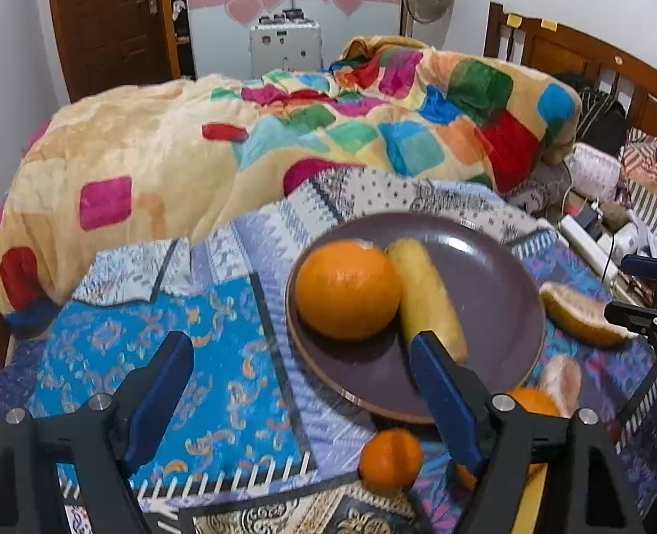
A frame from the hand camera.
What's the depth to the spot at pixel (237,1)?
132.7 cm.
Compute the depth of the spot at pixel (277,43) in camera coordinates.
130.2 cm.
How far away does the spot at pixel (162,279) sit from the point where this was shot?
33.6 cm.
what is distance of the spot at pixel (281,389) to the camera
19.5 cm.
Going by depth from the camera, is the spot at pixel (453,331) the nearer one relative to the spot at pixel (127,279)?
Yes.
